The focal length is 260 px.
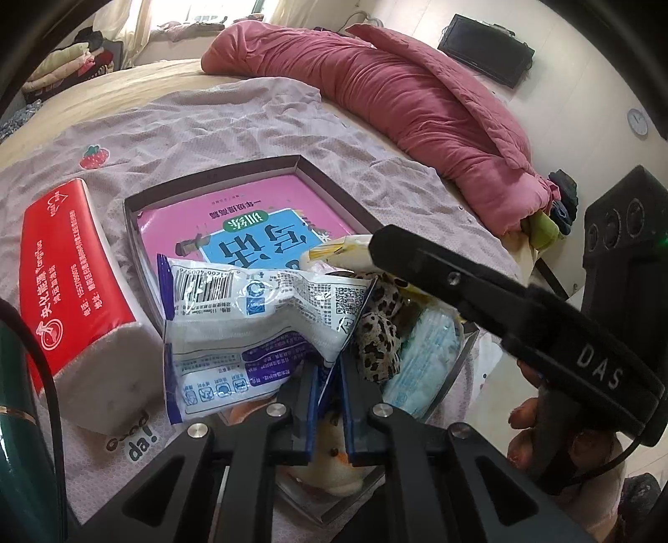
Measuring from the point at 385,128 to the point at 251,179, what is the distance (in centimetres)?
49.7

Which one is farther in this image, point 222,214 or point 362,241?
point 222,214

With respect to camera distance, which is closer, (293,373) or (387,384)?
(293,373)

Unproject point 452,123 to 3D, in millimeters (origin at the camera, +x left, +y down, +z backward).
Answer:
(-281, -388, -449)

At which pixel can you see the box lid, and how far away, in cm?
(217, 183), 25.1 cm

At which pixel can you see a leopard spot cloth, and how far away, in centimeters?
(378, 334), 12.2 centimeters

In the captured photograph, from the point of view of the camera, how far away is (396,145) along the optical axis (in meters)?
0.587

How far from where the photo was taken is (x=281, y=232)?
0.254 m

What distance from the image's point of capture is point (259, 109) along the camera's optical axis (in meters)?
0.445

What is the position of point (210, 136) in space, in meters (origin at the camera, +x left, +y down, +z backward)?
(0.192, -0.247, -0.320)

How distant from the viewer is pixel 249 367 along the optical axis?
0.103 m

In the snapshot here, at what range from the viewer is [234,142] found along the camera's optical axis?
0.339 m

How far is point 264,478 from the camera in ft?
0.165

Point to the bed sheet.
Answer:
[201, 121]

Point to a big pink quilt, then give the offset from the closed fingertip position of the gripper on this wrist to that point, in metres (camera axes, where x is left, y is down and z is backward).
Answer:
(397, 96), offset (-0.170, -0.531, -0.365)

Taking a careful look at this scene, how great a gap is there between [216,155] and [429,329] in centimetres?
36.1

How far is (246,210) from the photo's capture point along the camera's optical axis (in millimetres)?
254

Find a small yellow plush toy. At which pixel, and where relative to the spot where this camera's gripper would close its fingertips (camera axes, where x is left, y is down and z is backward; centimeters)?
(330, 464), offset (0.0, 6.3, 0.9)

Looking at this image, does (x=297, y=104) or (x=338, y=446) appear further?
(x=297, y=104)

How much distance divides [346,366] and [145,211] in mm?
239

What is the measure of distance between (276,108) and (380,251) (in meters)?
0.543

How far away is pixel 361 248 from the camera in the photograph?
0.416 ft

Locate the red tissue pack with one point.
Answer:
(71, 275)
